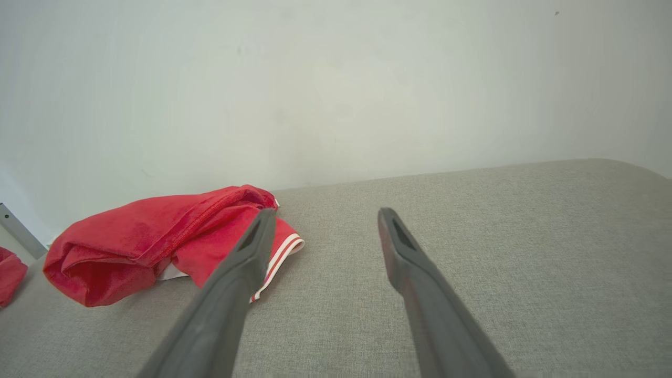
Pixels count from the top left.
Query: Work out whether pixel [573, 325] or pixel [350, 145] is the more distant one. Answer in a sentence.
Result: It's pixel [350, 145].
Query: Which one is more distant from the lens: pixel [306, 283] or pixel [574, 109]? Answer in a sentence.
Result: It's pixel [574, 109].
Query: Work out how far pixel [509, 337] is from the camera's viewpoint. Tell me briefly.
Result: Somewhere near 18 cm.
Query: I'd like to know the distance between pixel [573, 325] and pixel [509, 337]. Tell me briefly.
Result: Straight line: 5 cm.
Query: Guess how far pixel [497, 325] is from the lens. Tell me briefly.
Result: 19 cm, roughly.
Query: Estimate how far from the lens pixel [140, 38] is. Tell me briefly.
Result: Roughly 51 cm from the viewpoint.
